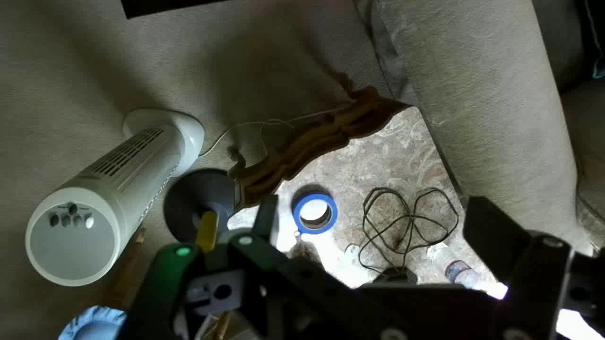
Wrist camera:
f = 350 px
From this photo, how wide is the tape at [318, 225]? 10.7cm
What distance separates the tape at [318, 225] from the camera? 85.0cm
